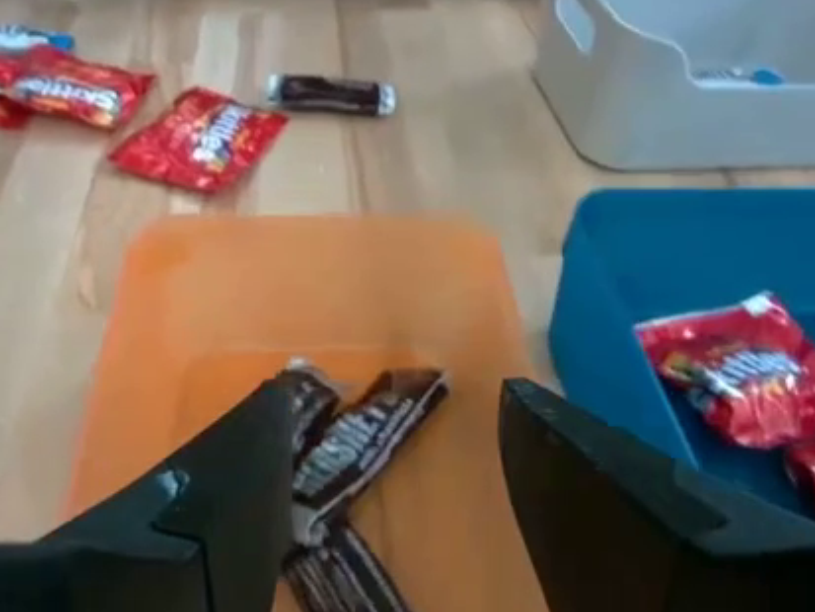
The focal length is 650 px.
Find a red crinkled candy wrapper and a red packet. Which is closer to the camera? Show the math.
Red crinkled candy wrapper: at (735, 354), depth ~ 25.7 cm
Red packet: at (68, 87), depth ~ 37.0 cm
Comparison: 25.7 < 37.0
Closer: red crinkled candy wrapper
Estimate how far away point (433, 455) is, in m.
0.240
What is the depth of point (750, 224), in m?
0.261
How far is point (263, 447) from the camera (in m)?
0.078
